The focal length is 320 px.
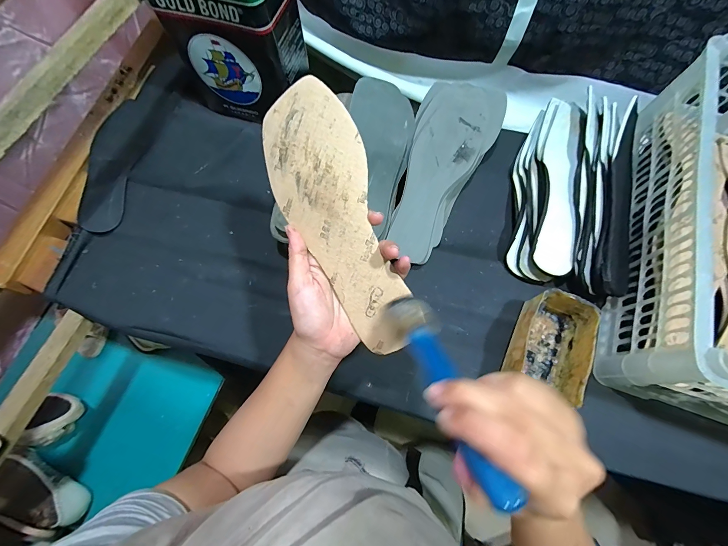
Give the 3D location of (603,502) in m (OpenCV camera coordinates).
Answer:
(0.764, 0.731, 1.015)

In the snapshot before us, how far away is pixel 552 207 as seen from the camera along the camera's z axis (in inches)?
17.42

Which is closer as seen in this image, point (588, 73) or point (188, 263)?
point (188, 263)

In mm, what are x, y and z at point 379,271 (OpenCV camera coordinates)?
(13, -1, 271)

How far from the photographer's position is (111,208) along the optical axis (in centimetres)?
48.3

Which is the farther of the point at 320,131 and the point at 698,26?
the point at 698,26

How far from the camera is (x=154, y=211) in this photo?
0.49 meters

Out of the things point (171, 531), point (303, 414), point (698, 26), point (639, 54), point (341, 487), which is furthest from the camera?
point (639, 54)

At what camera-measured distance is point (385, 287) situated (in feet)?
0.90

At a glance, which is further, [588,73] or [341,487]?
[588,73]

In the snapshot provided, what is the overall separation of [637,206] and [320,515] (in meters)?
0.54

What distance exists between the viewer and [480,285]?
44.4 cm

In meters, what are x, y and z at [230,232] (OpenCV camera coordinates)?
(-0.200, -0.060, 0.478)

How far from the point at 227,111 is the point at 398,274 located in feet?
1.46

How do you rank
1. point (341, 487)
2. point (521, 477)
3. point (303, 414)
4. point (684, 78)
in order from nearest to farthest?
1. point (521, 477)
2. point (341, 487)
3. point (303, 414)
4. point (684, 78)

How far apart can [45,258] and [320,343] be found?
1.586ft

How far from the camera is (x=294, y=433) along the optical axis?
31.1 cm

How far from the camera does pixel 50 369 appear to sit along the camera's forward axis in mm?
436

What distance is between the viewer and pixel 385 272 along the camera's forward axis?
0.27 m

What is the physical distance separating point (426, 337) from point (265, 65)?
0.43 m

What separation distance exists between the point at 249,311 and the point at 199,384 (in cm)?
33.1

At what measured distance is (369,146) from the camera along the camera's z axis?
446 mm

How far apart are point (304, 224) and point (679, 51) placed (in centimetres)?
71.0
